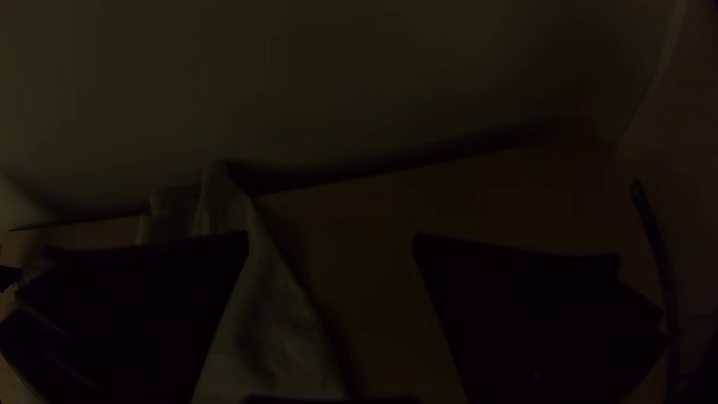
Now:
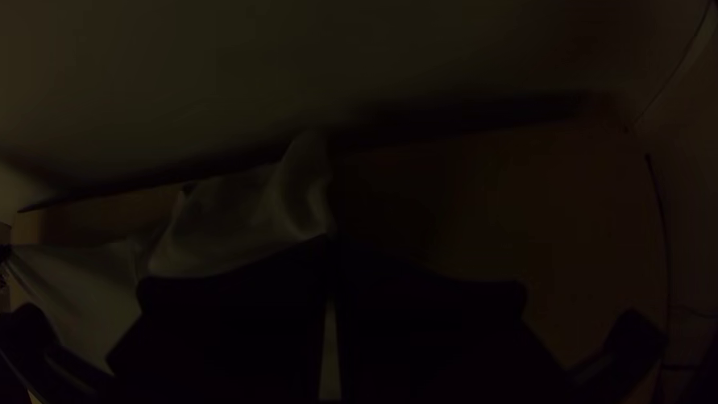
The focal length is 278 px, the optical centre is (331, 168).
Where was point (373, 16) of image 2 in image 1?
[320, 61]
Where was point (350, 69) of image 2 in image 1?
[306, 110]
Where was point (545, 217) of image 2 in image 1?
[504, 238]
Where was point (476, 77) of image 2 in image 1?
[427, 113]
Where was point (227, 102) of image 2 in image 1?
[204, 139]
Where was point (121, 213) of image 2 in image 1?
[107, 236]
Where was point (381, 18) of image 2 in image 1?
[327, 62]
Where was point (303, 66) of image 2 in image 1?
[265, 107]
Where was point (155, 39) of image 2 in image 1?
[147, 77]
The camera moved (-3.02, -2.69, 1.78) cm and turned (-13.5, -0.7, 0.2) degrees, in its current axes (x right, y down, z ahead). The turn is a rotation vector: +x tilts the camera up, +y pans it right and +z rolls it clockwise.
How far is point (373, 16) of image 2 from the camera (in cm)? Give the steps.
Same point in image 1: (320, 61)
Lens distortion: too large to triangulate
Depth ~ 14.2 cm
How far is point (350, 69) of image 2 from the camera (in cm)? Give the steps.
Same point in image 1: (306, 110)
Lens distortion: small
Corrected for the turn = (306, 110) rotated by (13.5, 0.7, -0.2) degrees = (307, 37)
Disparity in x = 307 - 350 = -43 px
Pixels from centre = 307 - 331 = -24 px
Depth = (focal length * move right - pixels from centre * move ahead) / disparity = (278 * (-3.02) - (-24) * 1.78) / (-43) = (-839.56 - (-42.72)) / (-43) = -796.84 / (-43) = 18.5 cm
